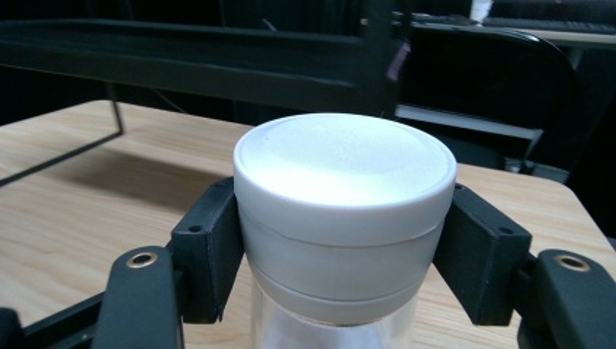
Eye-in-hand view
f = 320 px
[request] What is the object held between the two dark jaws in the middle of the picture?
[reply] A container with a white lid
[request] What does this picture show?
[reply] A dark two-fingered gripper holds a clear container by its white lid above a light wooden table, with a black frame behind it.
[request] Give the depth of the lid near (345, 181) relative to the camera. No need to be exact.
[reply] Depth: 7 centimetres.
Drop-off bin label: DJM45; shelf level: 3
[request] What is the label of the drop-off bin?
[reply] DJM45
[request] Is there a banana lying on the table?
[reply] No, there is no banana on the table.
